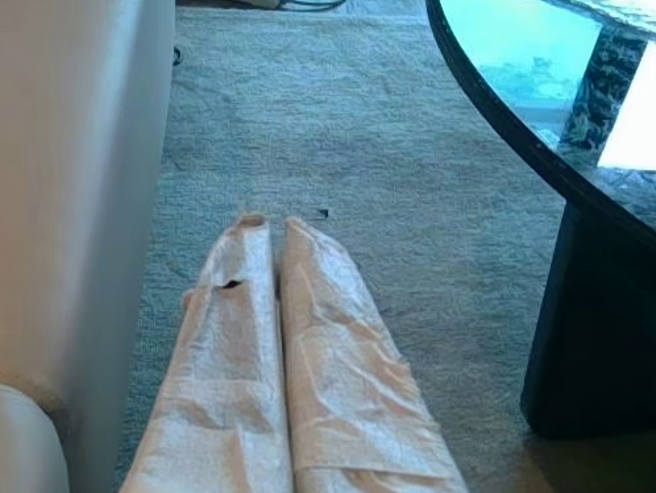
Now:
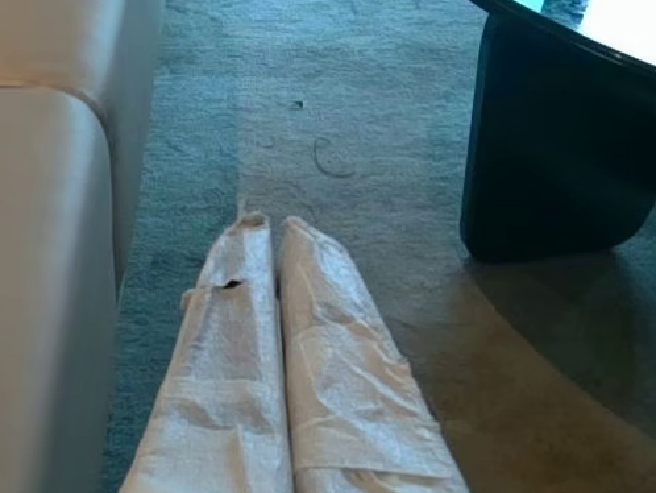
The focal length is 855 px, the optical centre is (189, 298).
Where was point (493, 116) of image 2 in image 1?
[575, 294]
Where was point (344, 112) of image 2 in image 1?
[376, 224]
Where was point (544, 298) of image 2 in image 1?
[624, 492]
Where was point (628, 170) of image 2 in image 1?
out of view
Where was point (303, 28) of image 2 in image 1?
[328, 111]
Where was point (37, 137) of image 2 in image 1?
out of view
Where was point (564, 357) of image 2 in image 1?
out of view
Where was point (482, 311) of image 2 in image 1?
out of view
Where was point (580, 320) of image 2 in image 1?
out of view
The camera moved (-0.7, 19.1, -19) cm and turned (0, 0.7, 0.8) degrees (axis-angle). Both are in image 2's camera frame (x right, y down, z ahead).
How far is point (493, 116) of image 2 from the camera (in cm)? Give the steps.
Match in image 1: (575, 294)
Lens distortion: small
Without the rotation = (575, 294) rotated by (0, -0.7, -0.8) degrees = (562, 289)
Shift in y = 289 - 116 = 173 px
Pixels from centre = 289 - 298 = -9 px
Depth = (focal length * move down - pixels from centre * move ahead) / shift = (855 * 19.1 - (-9) * (-19)) / 173 = (16330.5 - 171) / 173 = 16159.5 / 173 = 93.4 cm
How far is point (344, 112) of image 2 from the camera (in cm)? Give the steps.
Match in image 1: (376, 224)
Lens distortion: small
Without the rotation = (376, 224) rotated by (0, -0.7, -0.8) degrees = (364, 222)
Shift in y = 222 - 112 = 110 px
Pixels from centre = 222 - 298 = -76 px
Depth = (focal length * move down - pixels from centre * move ahead) / shift = (855 * 19.1 - (-76) * (-19)) / 110 = (16330.5 - 1444) / 110 = 14886.5 / 110 = 135.3 cm
